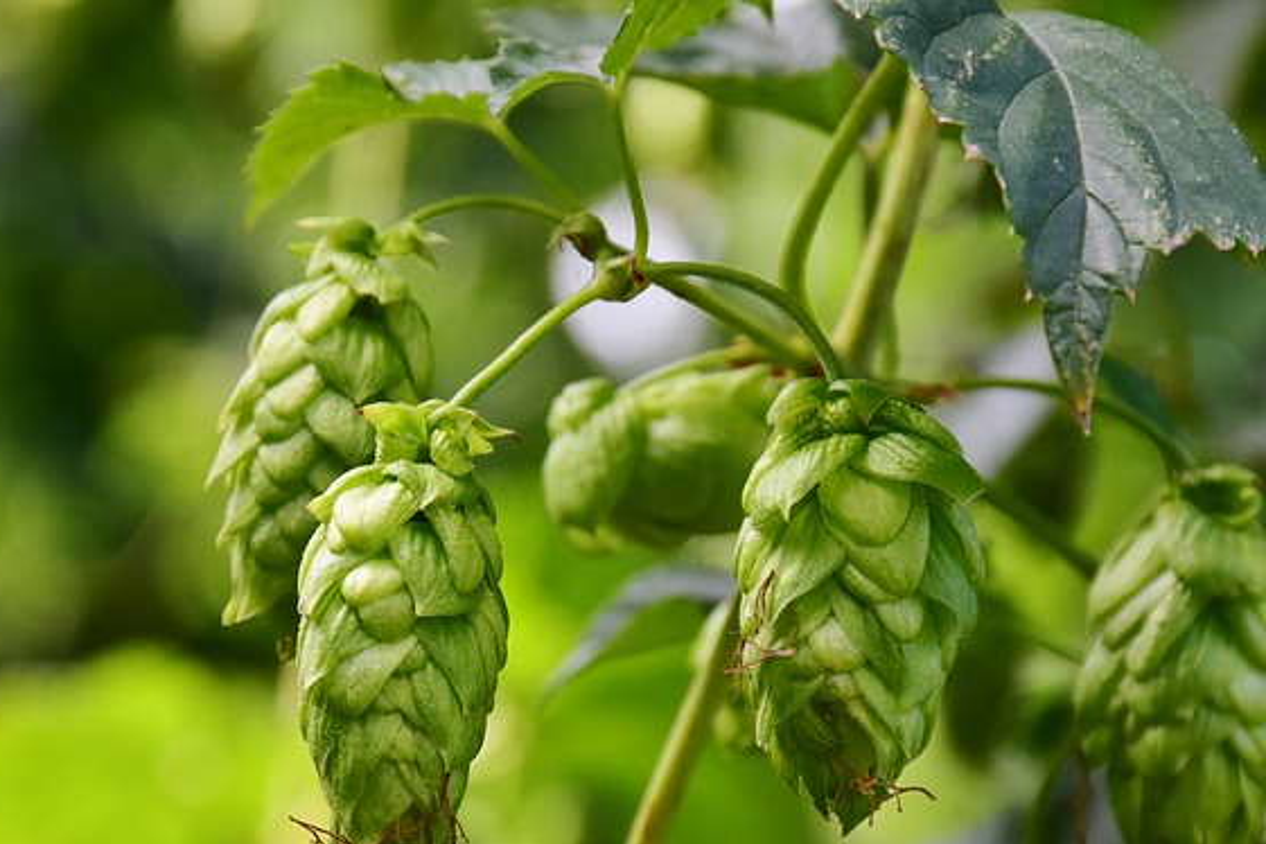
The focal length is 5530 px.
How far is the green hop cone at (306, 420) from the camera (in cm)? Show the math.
Edges: (393, 226), (239, 624)
Physical size ~ 3.6 cm
Size in pixels = sqrt((393 - 239)**2 + (624 - 226)**2) = 427 px
Depth = focal length * physical size / size in pixels = 5530 * 3.6 / 427 = 46.6 cm
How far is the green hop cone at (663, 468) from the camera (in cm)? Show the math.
Edges: (544, 454), (760, 454)
Physical size ~ 1.9 cm
Size in pixels = 760 - 544 = 216 px
Depth = focal length * physical size / size in pixels = 5530 * 1.9 / 216 = 48.6 cm
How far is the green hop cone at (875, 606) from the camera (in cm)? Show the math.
Edges: (847, 378), (847, 834)
Physical size ~ 3.7 cm
Size in pixels = 834 - 378 = 456 px
Depth = focal length * physical size / size in pixels = 5530 * 3.7 / 456 = 44.9 cm
